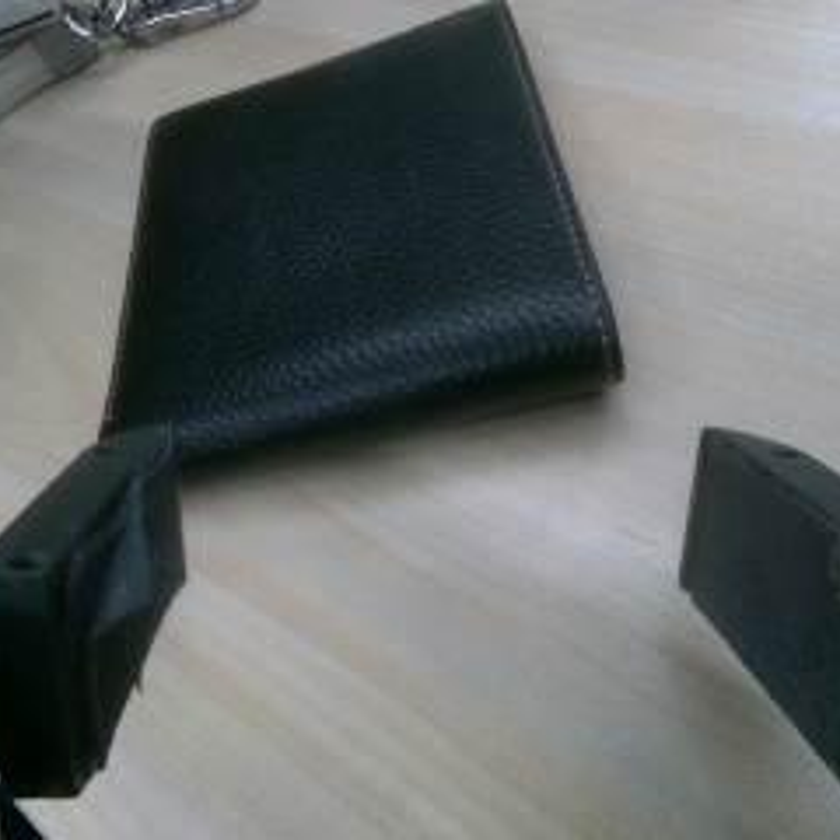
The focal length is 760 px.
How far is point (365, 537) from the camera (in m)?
0.144
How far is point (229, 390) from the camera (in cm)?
14.6
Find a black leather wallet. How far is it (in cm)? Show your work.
Pixel: (365, 288)
Edge pixels: (119, 337), (567, 187)
Span in pixels = sqrt((567 - 119)^2 + (337 - 187)^2) = 472 px
Physical span ≈ 9.8 cm
Depth = focal length * physical span / span in pixels = 760 * 9.8 / 472 = 15.8 cm
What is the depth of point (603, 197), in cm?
16.5
